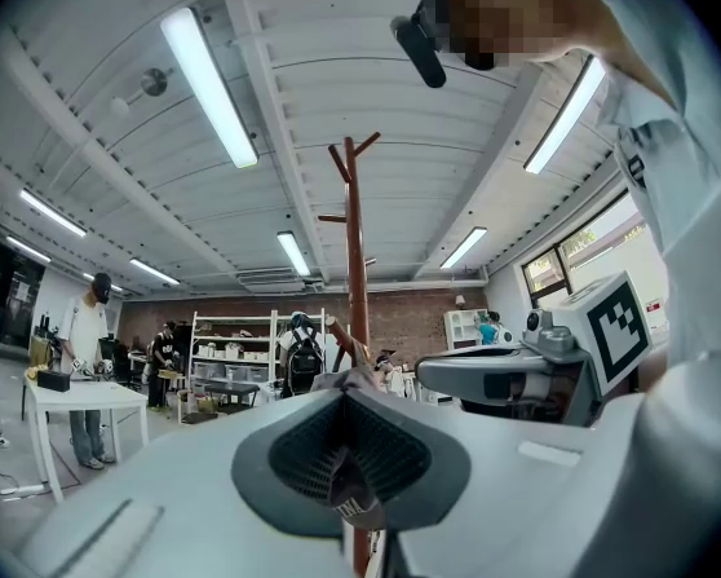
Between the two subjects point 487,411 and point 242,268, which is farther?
point 242,268

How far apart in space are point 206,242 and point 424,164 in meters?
3.414

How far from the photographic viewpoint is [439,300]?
460.1 centimetres

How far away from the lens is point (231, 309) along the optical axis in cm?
410.2

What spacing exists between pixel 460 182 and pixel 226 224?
313.9 centimetres

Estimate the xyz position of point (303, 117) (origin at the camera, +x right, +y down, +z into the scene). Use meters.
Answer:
(-0.442, -1.428, 1.260)

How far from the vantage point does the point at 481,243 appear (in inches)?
132.12

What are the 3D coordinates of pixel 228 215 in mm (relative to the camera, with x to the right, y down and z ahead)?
(-1775, -1016, 2206)

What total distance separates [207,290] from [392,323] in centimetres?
468.9

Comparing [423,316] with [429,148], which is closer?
[429,148]

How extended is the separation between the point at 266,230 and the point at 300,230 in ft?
1.692

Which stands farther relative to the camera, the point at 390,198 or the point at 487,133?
the point at 390,198

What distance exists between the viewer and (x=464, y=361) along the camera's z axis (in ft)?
0.458

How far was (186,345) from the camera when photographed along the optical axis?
3592 mm

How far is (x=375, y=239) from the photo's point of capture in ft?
10.246

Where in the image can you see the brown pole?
[354,234]

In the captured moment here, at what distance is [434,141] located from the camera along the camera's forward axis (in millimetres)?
1552

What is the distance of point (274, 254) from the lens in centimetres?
328.7
